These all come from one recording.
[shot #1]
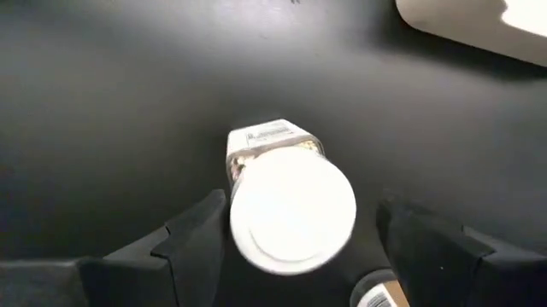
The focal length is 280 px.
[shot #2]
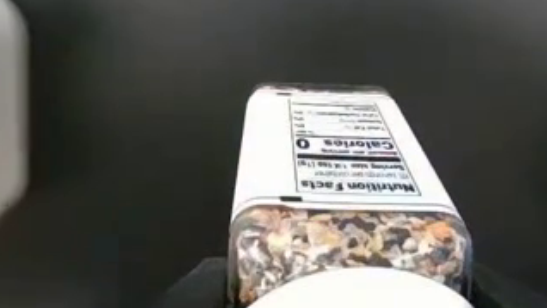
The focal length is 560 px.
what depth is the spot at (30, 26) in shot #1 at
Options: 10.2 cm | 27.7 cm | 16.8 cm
16.8 cm
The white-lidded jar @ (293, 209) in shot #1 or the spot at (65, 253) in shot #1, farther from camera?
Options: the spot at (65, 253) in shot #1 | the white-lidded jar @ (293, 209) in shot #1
the spot at (65, 253) in shot #1
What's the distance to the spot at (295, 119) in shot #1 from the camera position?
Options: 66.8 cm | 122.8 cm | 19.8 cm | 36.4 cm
19.8 cm
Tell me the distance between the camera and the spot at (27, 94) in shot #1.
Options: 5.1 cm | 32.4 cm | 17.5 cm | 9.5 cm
17.5 cm
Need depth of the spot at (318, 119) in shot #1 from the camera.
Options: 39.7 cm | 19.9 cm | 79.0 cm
19.9 cm
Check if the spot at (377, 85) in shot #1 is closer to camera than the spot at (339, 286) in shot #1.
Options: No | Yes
Yes
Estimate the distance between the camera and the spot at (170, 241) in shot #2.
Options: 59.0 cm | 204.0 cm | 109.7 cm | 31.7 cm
31.7 cm
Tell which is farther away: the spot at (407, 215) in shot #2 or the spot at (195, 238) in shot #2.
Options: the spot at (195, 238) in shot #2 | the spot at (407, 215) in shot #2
the spot at (195, 238) in shot #2
